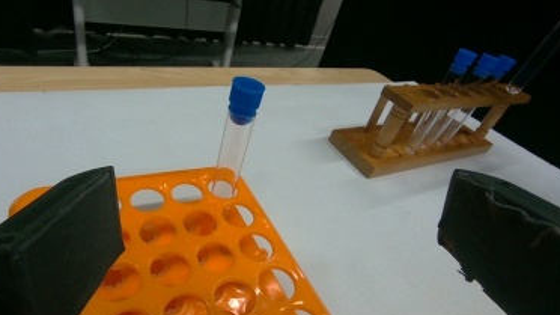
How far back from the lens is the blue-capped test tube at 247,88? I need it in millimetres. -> It's 157 mm away.
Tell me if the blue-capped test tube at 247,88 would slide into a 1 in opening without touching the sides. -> Yes.
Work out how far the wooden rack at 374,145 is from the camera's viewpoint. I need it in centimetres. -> It's roughly 33 cm from the lens.
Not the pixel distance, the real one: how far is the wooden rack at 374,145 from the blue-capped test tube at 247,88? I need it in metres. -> ~0.22 m
